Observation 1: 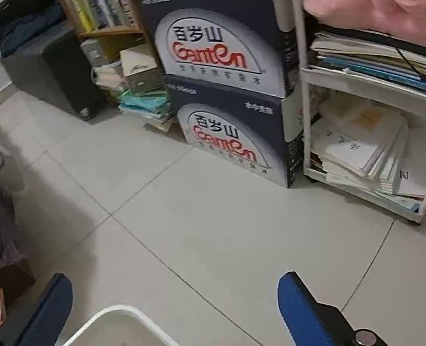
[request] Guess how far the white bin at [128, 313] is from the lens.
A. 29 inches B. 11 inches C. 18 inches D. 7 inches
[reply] B. 11 inches
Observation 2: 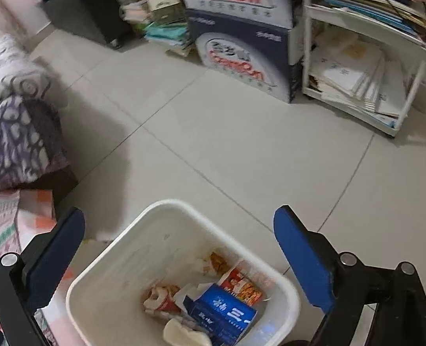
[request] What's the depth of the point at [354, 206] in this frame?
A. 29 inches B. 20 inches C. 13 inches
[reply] B. 20 inches
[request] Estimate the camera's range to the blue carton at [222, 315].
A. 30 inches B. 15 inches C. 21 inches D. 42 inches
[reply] B. 15 inches
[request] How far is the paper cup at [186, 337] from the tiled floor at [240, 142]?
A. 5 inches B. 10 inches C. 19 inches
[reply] C. 19 inches
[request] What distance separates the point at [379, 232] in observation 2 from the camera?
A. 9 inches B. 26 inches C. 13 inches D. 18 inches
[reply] D. 18 inches
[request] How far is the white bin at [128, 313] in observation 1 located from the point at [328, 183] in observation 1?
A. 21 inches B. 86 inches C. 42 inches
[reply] A. 21 inches
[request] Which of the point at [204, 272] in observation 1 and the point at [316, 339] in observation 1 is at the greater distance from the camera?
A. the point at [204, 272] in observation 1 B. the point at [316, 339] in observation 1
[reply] A. the point at [204, 272] in observation 1
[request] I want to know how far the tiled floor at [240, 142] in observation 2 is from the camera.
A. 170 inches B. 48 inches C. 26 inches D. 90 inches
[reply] C. 26 inches
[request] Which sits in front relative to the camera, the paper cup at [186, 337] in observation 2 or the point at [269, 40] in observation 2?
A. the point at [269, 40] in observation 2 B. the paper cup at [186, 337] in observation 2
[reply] B. the paper cup at [186, 337] in observation 2
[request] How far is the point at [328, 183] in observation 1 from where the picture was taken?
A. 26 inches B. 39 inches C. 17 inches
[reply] A. 26 inches
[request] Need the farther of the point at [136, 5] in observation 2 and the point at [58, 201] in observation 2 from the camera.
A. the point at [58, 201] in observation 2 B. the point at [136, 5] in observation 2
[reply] B. the point at [136, 5] in observation 2
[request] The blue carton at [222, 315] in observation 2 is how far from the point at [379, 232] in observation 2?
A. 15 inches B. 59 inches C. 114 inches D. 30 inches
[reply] A. 15 inches
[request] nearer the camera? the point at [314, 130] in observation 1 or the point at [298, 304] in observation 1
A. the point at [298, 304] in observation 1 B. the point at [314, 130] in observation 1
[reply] A. the point at [298, 304] in observation 1
